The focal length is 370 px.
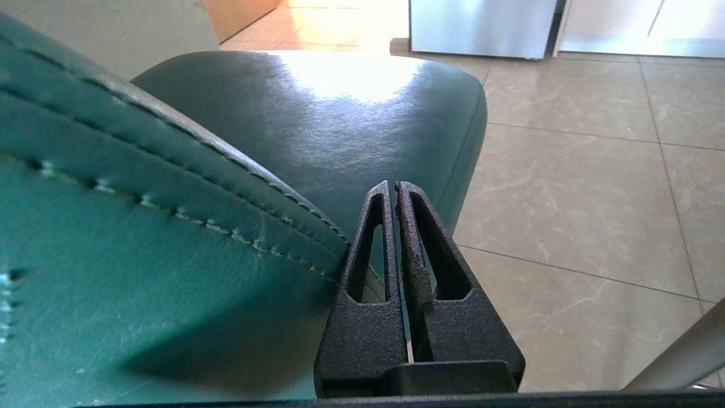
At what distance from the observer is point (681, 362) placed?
1.470ft

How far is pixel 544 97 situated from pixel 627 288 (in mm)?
886

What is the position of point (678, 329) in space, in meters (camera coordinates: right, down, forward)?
(0.667, 0.265, 0.764)

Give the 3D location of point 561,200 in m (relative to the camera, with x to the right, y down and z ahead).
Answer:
(0.574, -0.014, 1.057)

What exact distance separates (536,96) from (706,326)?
125.3 centimetres

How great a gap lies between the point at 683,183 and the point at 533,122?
19.28 inches

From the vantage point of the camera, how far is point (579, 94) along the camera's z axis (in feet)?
4.762

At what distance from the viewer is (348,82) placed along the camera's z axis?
391 millimetres

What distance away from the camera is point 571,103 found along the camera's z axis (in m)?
1.406

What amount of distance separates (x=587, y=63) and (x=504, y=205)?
3.377ft

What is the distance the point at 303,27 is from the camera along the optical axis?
7.504 ft

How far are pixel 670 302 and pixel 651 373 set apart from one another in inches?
17.26

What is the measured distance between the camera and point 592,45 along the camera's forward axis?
62.45 inches

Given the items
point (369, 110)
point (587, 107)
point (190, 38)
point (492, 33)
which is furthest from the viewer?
point (492, 33)

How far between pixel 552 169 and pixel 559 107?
0.386m

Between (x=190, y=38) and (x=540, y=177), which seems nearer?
(x=190, y=38)

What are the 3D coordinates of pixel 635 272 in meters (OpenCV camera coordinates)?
(0.654, 0.163, 0.870)

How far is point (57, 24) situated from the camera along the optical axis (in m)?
0.531

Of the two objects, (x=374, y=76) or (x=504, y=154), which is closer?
(x=374, y=76)

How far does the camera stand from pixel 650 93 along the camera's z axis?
1392 millimetres

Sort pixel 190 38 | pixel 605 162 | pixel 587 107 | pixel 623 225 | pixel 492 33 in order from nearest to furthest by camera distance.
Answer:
pixel 190 38, pixel 623 225, pixel 605 162, pixel 587 107, pixel 492 33

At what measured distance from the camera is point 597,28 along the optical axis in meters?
1.534

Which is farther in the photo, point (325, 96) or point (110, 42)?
point (110, 42)
